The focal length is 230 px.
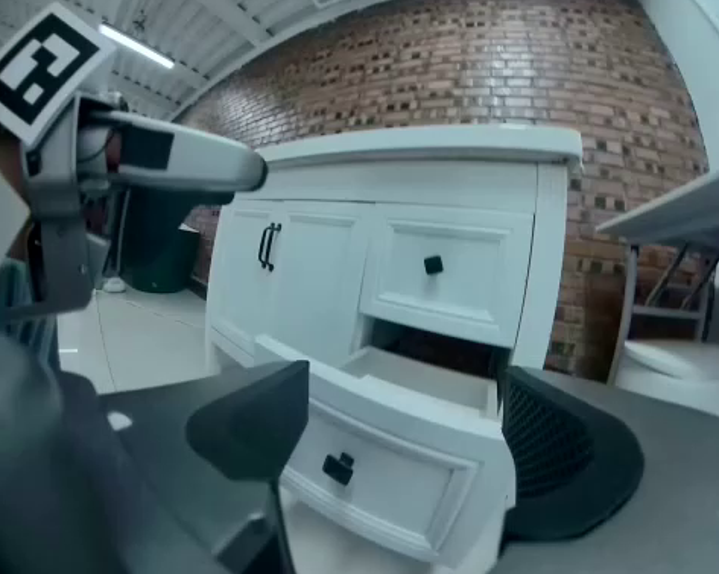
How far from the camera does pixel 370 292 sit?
433mm

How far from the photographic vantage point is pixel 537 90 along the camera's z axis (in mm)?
563

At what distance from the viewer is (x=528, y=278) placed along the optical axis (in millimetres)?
287

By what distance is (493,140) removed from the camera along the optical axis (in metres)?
0.278

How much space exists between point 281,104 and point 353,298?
73.61 inches

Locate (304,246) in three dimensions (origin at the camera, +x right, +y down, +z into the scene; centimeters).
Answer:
(-12.8, -9.1, 52.7)

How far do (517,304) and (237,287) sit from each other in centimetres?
72.0

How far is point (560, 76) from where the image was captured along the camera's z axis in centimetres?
49.3

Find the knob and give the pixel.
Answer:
(341, 469)

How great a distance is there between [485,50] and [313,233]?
4.101ft

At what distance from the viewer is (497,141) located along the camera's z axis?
27.5 centimetres

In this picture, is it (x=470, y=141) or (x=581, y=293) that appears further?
(x=581, y=293)

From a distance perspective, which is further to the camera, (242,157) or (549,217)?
(549,217)

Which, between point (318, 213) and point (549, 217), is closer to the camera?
point (549, 217)

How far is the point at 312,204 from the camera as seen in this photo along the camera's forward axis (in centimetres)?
51.6

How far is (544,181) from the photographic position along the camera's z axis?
10.38 inches

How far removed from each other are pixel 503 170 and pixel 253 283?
66.0 centimetres

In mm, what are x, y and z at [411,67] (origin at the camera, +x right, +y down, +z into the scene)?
(232, -1179, 886)
